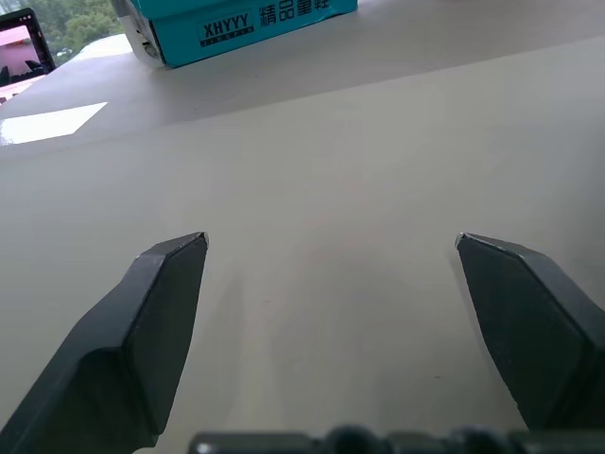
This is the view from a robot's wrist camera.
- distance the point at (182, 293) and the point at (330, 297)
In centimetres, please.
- 5.0 cm
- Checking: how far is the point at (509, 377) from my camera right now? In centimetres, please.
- 7.5 cm
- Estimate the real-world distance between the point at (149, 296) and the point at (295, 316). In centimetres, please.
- 5.6 cm
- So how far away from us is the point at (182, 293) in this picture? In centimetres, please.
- 8.2 cm
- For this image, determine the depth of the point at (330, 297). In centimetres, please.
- 11.7 cm
